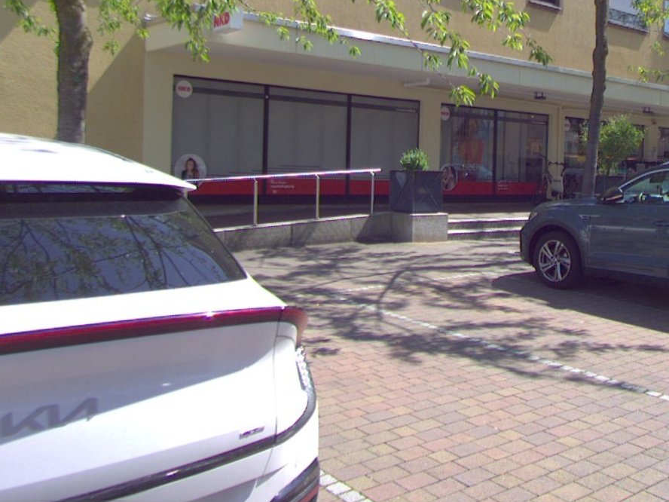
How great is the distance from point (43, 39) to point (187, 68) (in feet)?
7.77

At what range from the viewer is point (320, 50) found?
40.8 feet

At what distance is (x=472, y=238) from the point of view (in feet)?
42.7

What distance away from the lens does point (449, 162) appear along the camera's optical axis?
56.6 ft

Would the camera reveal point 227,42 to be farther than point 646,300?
Yes

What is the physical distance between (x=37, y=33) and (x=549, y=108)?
12.3 meters

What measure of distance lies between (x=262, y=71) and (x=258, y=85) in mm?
320

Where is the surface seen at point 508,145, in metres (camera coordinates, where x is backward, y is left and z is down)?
(-19.17, -4.59, -2.64)

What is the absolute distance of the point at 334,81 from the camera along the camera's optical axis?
594 inches

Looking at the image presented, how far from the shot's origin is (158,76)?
13130mm

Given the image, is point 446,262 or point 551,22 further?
point 551,22

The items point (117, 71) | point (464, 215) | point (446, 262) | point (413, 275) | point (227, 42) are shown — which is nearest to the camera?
point (413, 275)

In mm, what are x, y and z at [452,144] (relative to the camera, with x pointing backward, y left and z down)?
(-18099, -2916, -2515)

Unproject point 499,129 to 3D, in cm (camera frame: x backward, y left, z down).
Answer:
(-1900, -433, -304)

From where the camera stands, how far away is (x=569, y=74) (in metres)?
16.0

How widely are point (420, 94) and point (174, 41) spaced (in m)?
6.31

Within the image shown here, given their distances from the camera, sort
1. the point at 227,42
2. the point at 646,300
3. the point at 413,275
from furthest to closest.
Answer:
the point at 227,42, the point at 413,275, the point at 646,300

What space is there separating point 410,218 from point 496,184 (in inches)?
264

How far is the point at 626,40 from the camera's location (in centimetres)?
2042

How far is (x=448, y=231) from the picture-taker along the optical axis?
1252 centimetres

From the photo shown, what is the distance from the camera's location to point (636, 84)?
1743cm

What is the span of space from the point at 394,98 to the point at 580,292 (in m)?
8.86

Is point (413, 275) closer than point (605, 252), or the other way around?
point (605, 252)
